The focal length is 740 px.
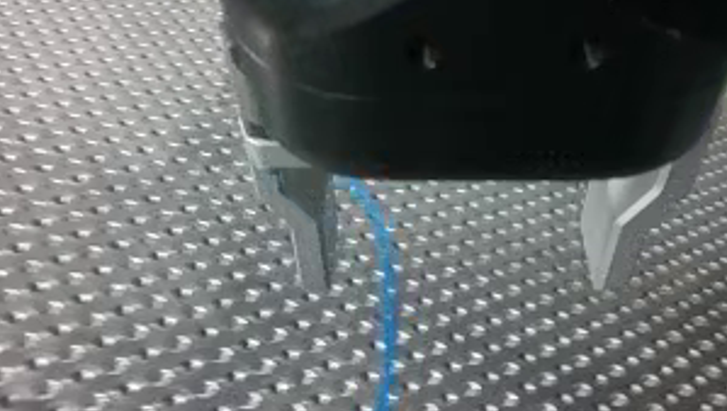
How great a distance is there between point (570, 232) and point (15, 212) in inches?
12.88

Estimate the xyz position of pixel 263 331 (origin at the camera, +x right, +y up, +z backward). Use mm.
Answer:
(-48, -62, -361)

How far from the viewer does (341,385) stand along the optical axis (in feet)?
1.138

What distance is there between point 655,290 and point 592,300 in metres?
0.052

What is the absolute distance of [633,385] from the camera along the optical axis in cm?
39.0

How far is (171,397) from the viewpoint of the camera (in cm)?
32.4

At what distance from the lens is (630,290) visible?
0.450 meters

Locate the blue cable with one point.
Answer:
[392, 319]

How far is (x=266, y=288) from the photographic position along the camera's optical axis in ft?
1.266

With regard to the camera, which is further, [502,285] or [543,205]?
[543,205]

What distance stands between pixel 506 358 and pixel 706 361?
127 mm

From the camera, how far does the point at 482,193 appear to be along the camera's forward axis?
0.493 metres

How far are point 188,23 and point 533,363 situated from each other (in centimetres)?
36.8

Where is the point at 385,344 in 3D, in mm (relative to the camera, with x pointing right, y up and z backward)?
(11, -70, -370)

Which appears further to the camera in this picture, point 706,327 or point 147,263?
point 706,327

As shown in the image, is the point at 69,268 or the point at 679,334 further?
the point at 679,334

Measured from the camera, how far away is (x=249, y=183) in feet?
1.463

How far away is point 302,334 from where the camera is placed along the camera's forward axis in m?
0.366
